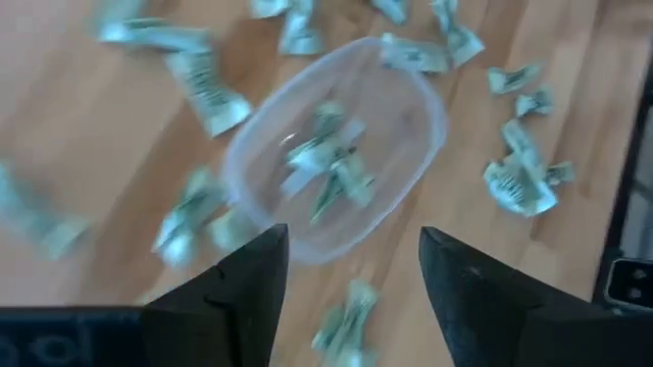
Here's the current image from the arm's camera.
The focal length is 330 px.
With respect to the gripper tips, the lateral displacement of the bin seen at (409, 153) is 0.055 m to the right.
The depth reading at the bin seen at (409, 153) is 0.271 m.
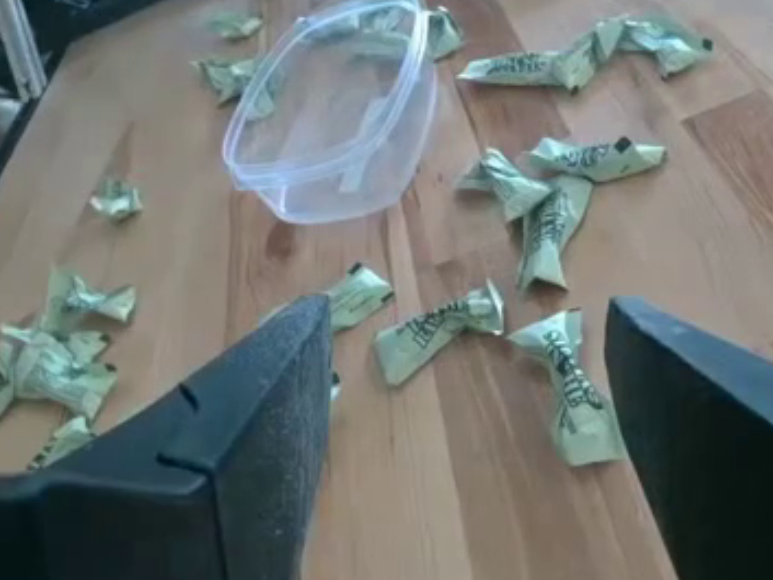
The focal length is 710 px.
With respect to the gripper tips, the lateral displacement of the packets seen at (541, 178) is 0.050 m to the right.
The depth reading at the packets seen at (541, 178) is 0.323 m.
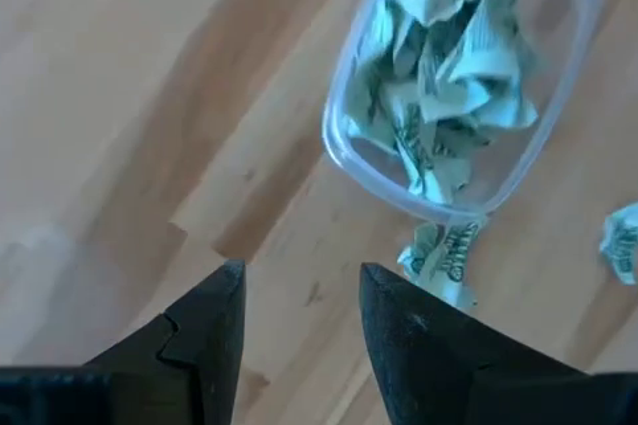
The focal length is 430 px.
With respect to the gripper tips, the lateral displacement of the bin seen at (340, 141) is 0.024 m to the right.
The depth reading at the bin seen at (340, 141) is 0.205 m.
